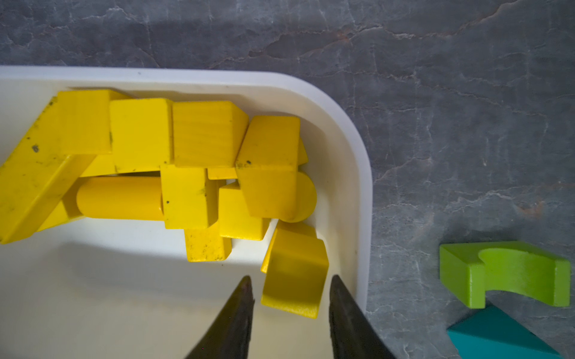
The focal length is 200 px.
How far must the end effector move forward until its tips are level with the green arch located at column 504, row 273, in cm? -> 3.5 centimeters
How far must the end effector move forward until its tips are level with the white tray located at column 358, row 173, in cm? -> 1.7 centimeters
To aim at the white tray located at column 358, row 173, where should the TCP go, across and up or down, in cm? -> right by 3.0 centimeters, up by 4.9 centimeters
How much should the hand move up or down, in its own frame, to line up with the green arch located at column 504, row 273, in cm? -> down by 3.2 centimeters
